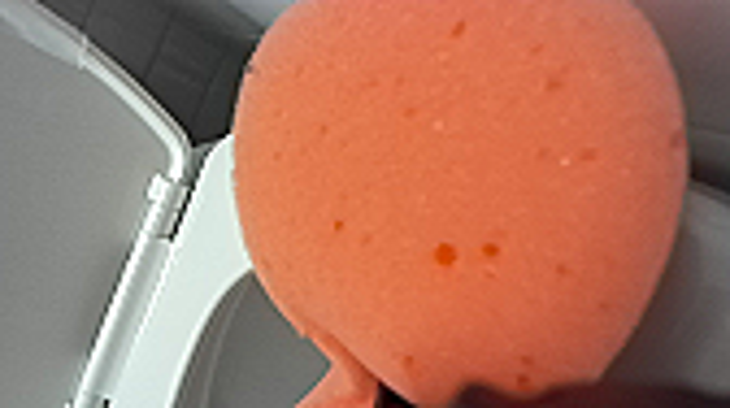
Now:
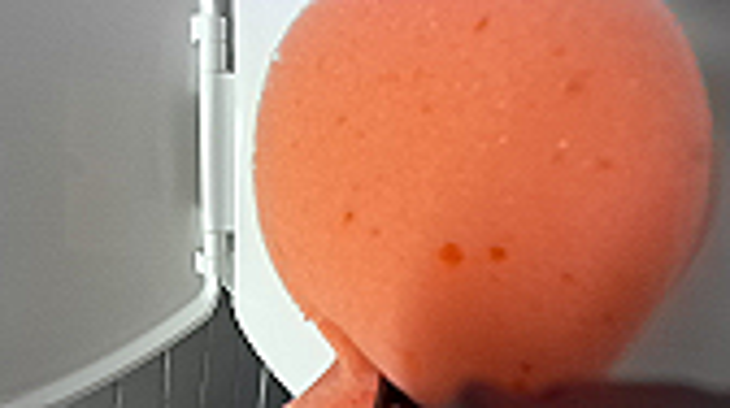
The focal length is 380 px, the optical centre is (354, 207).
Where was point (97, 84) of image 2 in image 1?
[26, 221]
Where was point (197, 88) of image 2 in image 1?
[133, 244]
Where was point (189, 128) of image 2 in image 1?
[110, 278]
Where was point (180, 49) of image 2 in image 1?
[131, 204]
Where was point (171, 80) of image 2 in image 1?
[110, 229]
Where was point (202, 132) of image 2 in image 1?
[119, 288]
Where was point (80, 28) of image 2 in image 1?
[33, 167]
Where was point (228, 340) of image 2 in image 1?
out of view
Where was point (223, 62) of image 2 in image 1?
[168, 228]
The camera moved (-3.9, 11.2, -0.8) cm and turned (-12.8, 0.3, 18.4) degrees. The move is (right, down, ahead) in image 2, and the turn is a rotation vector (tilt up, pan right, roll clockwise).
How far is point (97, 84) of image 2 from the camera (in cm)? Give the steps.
Match in image 1: (26, 221)
Lens distortion: small
Without the rotation = (26, 221) rotated by (12.8, -0.3, -18.4) degrees = (35, 240)
Disparity in y = 240 - 84 = 156 px
Pixels from centre = 240 - 207 = 33 px
Depth = (focal length * move down - pixels from centre * move ahead) / disparity = (380 * 11.2 - 33 * (-0.8)) / 156 = (4256 - (-26.4)) / 156 = 4282.4 / 156 = 27.5 cm
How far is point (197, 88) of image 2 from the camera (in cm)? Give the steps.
Match in image 1: (133, 244)
Lens distortion: small
Without the rotation = (133, 244) rotated by (12.8, -0.3, -18.4) degrees = (143, 228)
Disparity in y = 228 - 88 = 140 px
Pixels from centre = 228 - 207 = 21 px
Depth = (focal length * move down - pixels from centre * move ahead) / disparity = (380 * 11.2 - 21 * (-0.8)) / 140 = (4256 - (-16.8)) / 140 = 4272.8 / 140 = 30.5 cm
